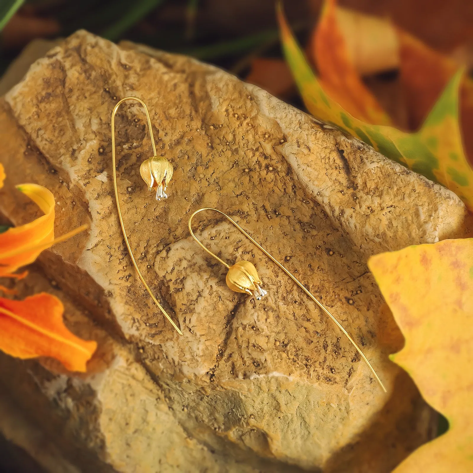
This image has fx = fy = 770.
- Estimate the camera's range to the gold hook earring at (151, 178). Answer in cm.
- 17.4 centimetres
- What distance is the spot at pixel (28, 394) from the camera at? Answer in cm.
- 18.5 centimetres
- What distance separates the long gold ear wire at (117, 201) from the camera? Answer in cm.
- 17.6 centimetres
